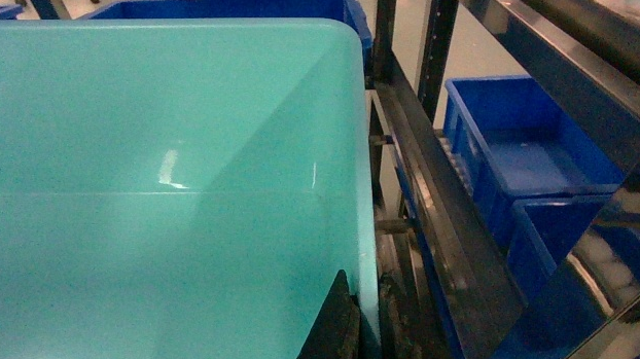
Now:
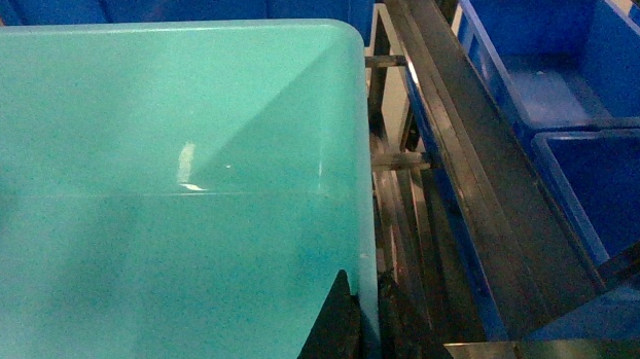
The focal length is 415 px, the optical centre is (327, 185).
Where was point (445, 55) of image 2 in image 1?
[424, 135]
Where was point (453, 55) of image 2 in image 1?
[431, 135]
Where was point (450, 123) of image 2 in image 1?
[429, 194]
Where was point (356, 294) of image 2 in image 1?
on the gripper
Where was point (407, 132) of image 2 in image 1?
[403, 203]
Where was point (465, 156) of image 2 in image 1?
[440, 222]
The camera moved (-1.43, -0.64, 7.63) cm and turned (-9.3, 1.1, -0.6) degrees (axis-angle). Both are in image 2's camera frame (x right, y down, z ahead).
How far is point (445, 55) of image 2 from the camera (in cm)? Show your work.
In image 1: (424, 135)
Lens distortion: small
Corrected for the turn = (424, 135) rotated by (9.3, -1.1, 0.6) degrees = (420, 66)
Parallax in x = 420 - 445 = -25 px
Pixels from centre = 420 - 327 = 93 px
Depth = (focal length * move right - pixels from centre * move ahead) / parallax = (415 * (-1.43) - 93 * 7.63) / (-25) = (-593.45 - 709.59) / (-25) = -1303.04 / (-25) = 52.1 cm
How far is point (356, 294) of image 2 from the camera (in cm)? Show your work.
In image 1: it moves with the camera, so can't triangulate
Depth by eye: about 8.9 cm
